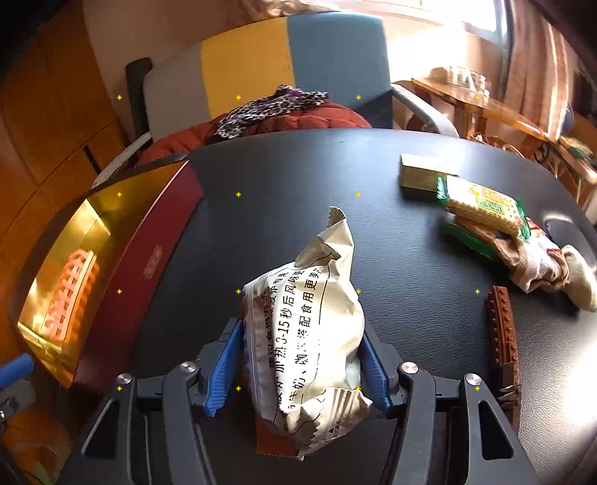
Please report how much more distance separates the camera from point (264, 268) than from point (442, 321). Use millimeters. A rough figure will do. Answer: about 52 mm
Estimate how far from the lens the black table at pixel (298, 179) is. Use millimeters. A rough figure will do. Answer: about 269 mm
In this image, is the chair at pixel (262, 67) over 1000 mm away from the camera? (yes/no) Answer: no
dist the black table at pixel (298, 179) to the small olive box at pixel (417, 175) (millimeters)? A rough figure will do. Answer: about 142 mm
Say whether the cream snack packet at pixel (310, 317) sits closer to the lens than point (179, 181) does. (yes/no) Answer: yes
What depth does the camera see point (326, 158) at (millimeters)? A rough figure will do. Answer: about 297 mm
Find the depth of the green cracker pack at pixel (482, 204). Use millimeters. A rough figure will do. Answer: about 159 mm
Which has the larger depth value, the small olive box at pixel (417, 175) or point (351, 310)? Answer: the small olive box at pixel (417, 175)
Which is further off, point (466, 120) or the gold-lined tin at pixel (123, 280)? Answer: point (466, 120)
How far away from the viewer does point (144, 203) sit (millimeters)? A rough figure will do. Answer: about 296 mm
